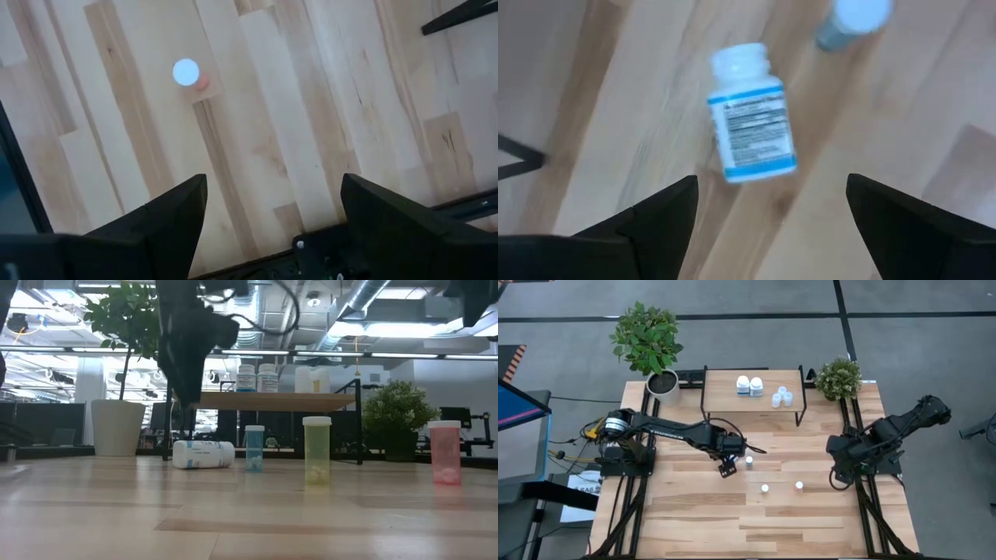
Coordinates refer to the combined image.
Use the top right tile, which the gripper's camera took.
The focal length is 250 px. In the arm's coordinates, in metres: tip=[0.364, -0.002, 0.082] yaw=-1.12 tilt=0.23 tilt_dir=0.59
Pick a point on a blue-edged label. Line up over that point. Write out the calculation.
Blue-edged label: pixel (751, 133)
Spot straight below the gripper: (768, 164)
Gap right in the image ≈ -0.011 m
Gap up in the image ≈ 0.019 m
Image right, in the arm's axes = (cos(yaw), sin(yaw)) = (cos(-1.12), sin(-1.12)) = (0.436, -0.900)
Image up, in the arm's axes = (-sin(yaw), cos(yaw)) = (0.900, 0.436)
Move = gap right × image right + gap up × image up = -0.011 × (0.436, -0.900) + 0.019 × (0.900, 0.436) = (0.012, 0.018) m
Goal = tip + move = (0.364, -0.002) + (0.012, 0.018) = (0.376, 0.016) m
Distance to move = √(0.012² + 0.018²) = 0.022 m
Lined up to begin with (within 0.02 m)? 0.022 ≥ 0.02, so no
